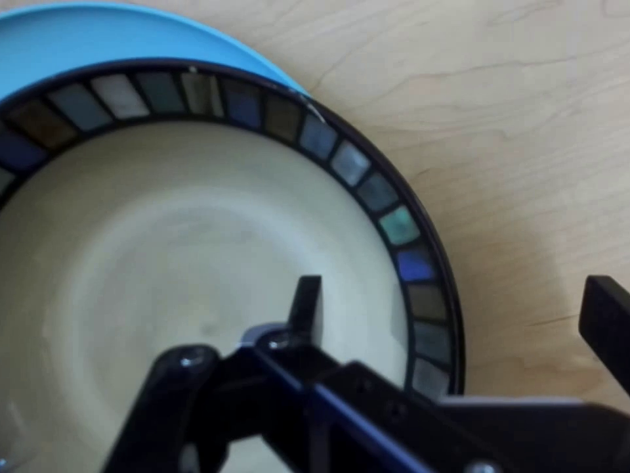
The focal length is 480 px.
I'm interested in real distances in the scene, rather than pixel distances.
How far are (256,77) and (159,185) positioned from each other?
0.069m

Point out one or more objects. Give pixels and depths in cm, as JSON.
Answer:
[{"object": "bowl", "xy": [166, 263], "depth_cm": 21.1}, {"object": "blue plate", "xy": [94, 35], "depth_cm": 21.8}]

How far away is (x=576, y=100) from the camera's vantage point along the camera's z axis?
0.677 ft

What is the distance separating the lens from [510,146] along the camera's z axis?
21.0 centimetres

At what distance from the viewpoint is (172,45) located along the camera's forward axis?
0.216 m

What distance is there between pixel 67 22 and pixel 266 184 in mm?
112

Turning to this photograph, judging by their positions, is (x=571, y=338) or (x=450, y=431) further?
(x=571, y=338)

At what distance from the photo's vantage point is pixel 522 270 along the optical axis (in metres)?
0.210

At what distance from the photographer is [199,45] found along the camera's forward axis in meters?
0.213

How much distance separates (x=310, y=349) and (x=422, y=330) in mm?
68

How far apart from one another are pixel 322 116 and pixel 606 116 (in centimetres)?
13.8

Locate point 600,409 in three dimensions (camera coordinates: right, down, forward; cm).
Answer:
(5.6, 3.4, 9.0)

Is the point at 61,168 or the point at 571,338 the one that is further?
the point at 571,338

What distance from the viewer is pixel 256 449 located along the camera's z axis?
20.7 centimetres

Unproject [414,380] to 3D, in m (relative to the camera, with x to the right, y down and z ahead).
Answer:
(0.036, 0.052, 0.173)

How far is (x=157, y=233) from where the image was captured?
8.25 inches

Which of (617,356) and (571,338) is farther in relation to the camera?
(571,338)

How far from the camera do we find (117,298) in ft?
0.694
